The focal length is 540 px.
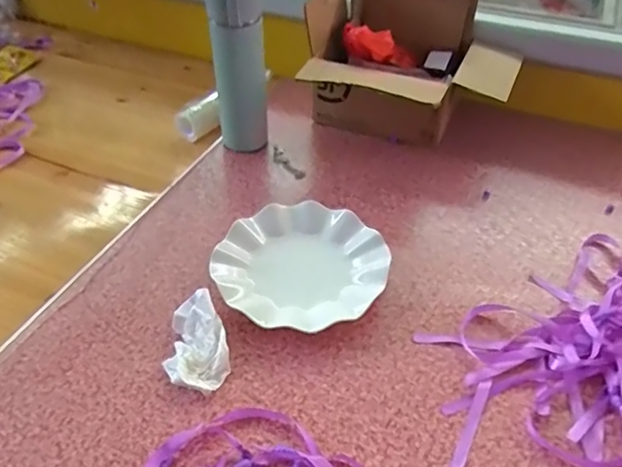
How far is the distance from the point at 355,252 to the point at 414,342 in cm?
12.4

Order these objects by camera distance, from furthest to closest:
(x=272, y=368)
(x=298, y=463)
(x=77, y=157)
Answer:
(x=77, y=157) > (x=272, y=368) > (x=298, y=463)

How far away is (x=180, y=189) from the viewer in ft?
2.27

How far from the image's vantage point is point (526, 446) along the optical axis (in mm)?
453

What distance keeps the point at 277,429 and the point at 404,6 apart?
0.60m

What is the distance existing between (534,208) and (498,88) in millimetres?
166

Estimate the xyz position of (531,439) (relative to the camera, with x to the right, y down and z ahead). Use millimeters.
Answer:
(187, 175, 458)

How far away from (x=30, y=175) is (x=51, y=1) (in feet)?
1.57

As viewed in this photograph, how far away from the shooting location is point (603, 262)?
61.6 cm

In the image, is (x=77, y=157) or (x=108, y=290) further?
(x=77, y=157)

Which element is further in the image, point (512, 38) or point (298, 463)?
point (512, 38)

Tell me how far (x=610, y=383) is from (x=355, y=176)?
0.38m

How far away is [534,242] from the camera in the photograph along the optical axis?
62.9 cm

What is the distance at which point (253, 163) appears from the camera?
0.73 metres

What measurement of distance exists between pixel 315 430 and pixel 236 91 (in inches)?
16.61

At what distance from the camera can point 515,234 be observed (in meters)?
0.64

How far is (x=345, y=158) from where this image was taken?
0.75 meters

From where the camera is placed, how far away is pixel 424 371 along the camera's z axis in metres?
0.51

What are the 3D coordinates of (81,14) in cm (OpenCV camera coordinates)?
(-47.6, -45.4, 110.0)

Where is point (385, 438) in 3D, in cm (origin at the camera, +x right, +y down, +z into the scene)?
(6.3, 17.4, 45.6)

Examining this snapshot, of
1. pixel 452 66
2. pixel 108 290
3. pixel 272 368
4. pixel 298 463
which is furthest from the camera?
pixel 452 66

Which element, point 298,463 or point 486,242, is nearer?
point 298,463

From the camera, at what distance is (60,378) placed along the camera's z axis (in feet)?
1.62
